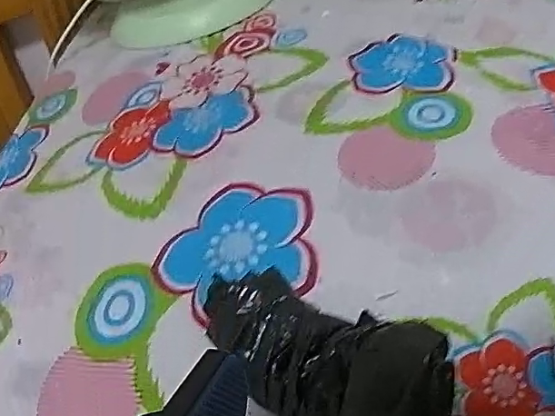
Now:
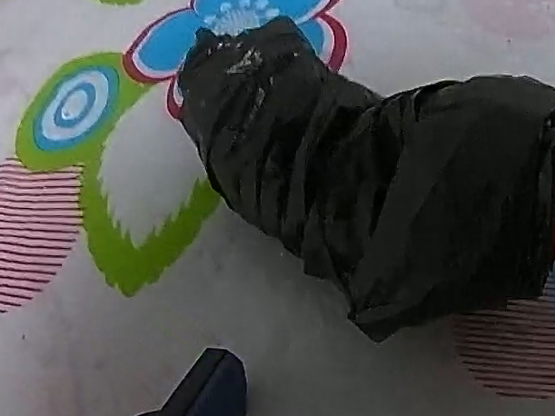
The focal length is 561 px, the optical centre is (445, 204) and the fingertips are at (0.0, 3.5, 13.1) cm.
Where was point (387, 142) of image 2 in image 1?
[342, 364]
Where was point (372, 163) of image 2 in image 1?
[335, 377]
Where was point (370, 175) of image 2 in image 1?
[334, 384]
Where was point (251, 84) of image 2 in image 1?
[255, 321]
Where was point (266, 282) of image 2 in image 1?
out of view
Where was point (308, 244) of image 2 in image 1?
out of view
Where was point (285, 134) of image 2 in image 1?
[281, 351]
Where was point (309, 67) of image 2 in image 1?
[292, 307]
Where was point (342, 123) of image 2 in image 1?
[316, 345]
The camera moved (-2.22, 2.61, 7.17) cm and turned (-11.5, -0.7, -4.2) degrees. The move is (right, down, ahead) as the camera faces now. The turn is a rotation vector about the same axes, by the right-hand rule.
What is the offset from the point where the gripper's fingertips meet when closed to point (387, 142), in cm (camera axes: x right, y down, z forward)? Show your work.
Match in image 1: (342, 364)
Lens distortion: too large to triangulate
Estimated depth ≈ 11.2 cm
Right of the camera = (x - centre x) × depth / focal length = (387 - 445) × 11.2 / 561 = -1.2 cm
Down from the camera = (y - centre y) × depth / focal length = (142 - 204) × 11.2 / 561 = -1.2 cm
Offset = (right, down, depth) - fingertips = (-1.2, -1.2, 11.2) - (0.0, 3.5, 13.1) = (-1.2, -4.7, -1.9) cm
Between the fingers? no
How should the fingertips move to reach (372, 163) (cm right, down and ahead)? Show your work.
Match in image 1: (335, 377)
Lens distortion: too large to triangulate
Estimated depth ≈ 11.3 cm
Right of the camera = (x - centre x) × depth / focal length = (372 - 445) × 11.3 / 561 = -1.5 cm
Down from the camera = (y - centre y) × depth / focal length = (163 - 204) × 11.3 / 561 = -0.8 cm
Offset = (right, down, depth) - fingertips = (-1.5, -0.8, 11.3) - (0.0, 3.5, 13.1) = (-1.5, -4.3, -1.8) cm
Between the fingers? no
